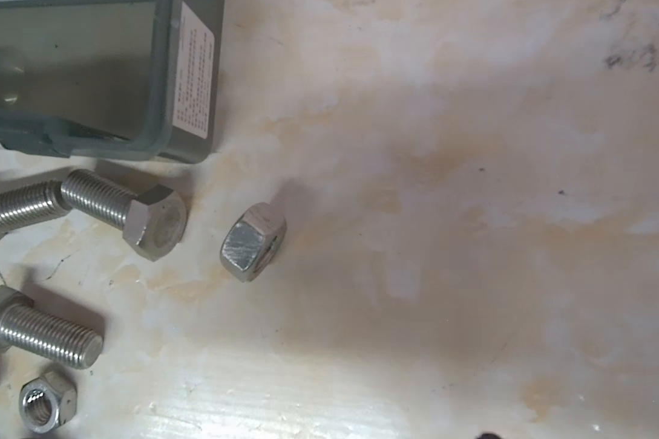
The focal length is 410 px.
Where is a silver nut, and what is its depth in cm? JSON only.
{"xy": [252, 243], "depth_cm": 14.2}
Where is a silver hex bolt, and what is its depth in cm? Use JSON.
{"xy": [5, 322], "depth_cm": 17.1}
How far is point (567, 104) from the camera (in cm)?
13.6
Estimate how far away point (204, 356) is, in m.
0.168
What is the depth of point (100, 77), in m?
0.176
